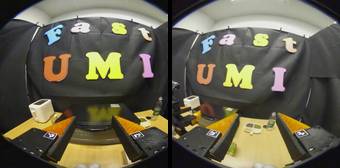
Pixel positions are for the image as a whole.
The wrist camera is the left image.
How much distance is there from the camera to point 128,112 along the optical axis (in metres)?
0.256

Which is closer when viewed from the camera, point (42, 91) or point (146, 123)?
point (146, 123)

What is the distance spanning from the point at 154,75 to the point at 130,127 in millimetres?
766

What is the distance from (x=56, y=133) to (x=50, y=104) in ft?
1.839

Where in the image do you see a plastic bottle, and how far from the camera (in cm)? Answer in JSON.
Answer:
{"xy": [157, 109], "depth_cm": 27.7}

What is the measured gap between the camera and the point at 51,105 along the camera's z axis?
1.907 ft

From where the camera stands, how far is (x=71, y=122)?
0.369 ft

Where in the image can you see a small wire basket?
(55, 116)

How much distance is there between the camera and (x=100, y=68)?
2.018 feet

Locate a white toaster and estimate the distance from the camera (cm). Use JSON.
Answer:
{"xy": [41, 110], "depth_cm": 42.2}

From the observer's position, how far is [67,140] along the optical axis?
0.076 m

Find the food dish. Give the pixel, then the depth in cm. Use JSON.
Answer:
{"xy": [144, 121], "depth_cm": 32.5}

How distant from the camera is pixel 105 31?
603 mm

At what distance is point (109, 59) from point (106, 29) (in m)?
0.440

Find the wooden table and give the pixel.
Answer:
[91, 154]

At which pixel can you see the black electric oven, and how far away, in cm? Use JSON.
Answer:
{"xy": [96, 112], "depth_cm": 30.5}

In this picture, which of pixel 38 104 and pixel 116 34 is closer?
pixel 38 104

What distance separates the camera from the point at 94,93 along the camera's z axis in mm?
605

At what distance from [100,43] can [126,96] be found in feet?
2.012

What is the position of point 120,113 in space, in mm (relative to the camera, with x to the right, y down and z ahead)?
(144, 136, 258)

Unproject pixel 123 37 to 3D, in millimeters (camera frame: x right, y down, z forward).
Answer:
(387, -566, 583)

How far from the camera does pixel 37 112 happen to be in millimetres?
397

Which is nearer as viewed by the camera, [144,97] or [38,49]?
[144,97]
